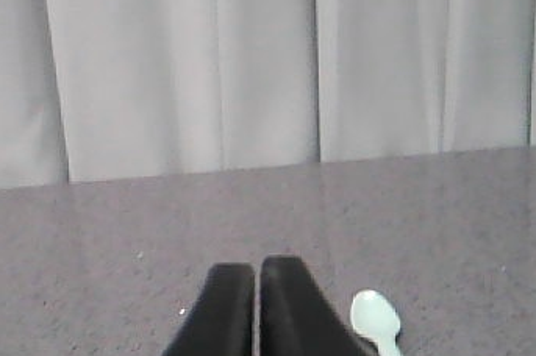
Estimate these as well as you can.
Operator: Say how the jaws should travel, in their own frame, to arrive at the spoon. Answer in a sentence.
Robot: In gripper coordinates, the offset from the fingertips to the spoon is 9.0 cm to the right, 25.2 cm down and 34.3 cm forward.
